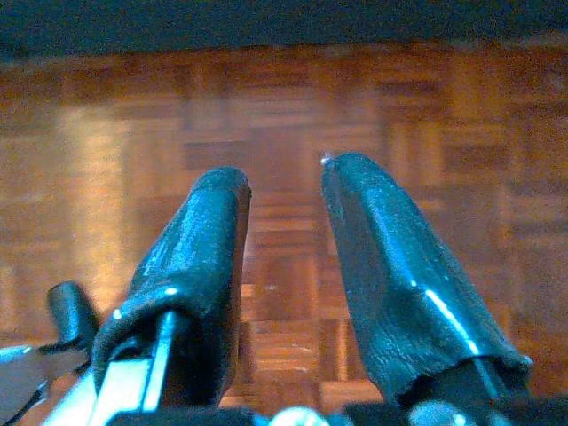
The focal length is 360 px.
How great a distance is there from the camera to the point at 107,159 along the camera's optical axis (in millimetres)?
705

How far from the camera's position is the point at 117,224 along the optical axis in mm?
700

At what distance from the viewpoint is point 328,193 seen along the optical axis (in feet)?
0.323

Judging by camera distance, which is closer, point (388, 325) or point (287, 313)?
point (388, 325)

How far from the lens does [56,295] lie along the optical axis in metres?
0.620

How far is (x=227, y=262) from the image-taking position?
61mm

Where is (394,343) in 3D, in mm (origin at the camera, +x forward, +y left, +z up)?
(61, -20, -24)

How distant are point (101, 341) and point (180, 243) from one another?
22 mm

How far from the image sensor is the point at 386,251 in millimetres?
61

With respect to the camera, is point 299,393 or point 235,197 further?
point 299,393

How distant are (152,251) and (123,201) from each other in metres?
0.698

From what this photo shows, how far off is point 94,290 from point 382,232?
0.758 meters

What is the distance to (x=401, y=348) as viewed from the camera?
0.060 metres

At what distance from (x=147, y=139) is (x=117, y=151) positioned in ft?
0.212

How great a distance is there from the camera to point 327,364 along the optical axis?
697mm

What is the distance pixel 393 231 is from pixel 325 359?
2.310ft

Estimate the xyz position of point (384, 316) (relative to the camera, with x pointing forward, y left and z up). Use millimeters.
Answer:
(62, -18, -19)

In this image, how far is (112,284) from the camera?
2.287ft

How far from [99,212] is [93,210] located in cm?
1.3

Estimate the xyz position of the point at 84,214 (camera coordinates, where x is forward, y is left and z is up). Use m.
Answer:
(0.703, 0.386, -0.019)
